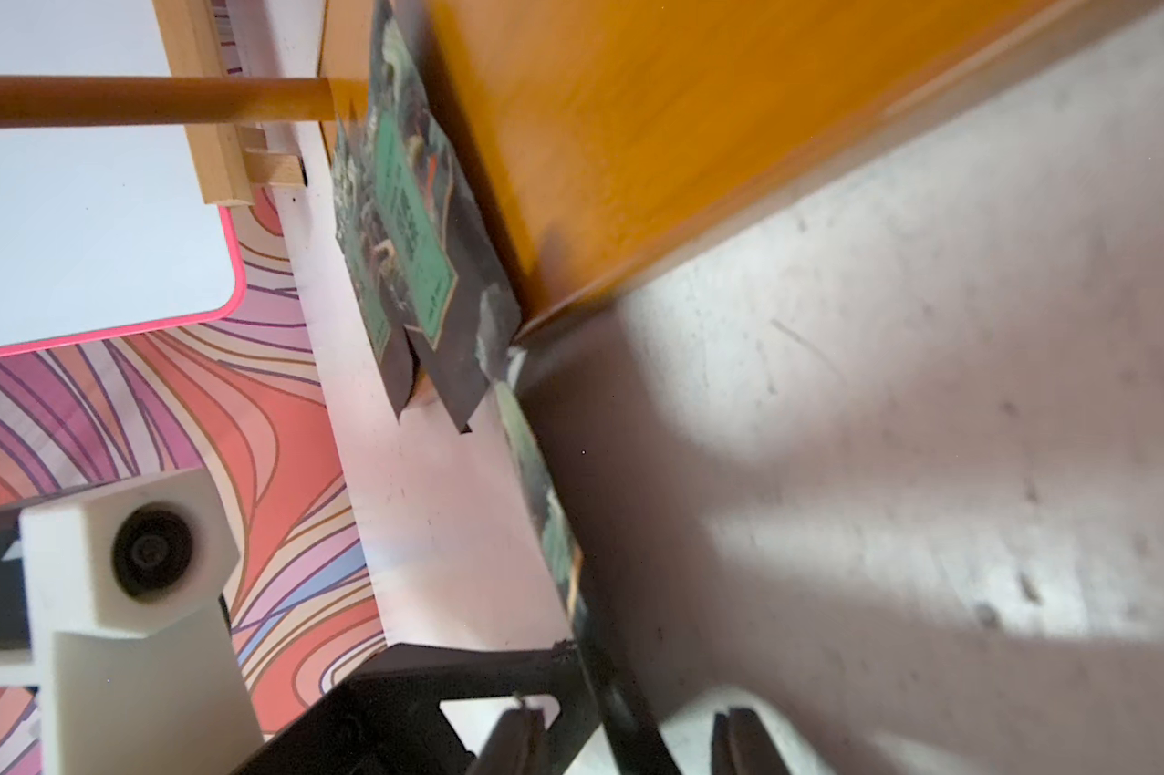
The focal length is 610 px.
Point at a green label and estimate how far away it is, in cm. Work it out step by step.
Pixel: (404, 209)
Edges: (377, 129), (444, 321)
Span in pixels = √((444 - 377)² + (321 - 129)²) = 203 px
Actual span ≈ 5.2 cm
Depth = focal length × actual span / span in pixels = 610 × 5.2 / 203 = 15.6 cm
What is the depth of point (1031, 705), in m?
0.064
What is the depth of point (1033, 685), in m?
0.064
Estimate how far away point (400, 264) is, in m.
0.179
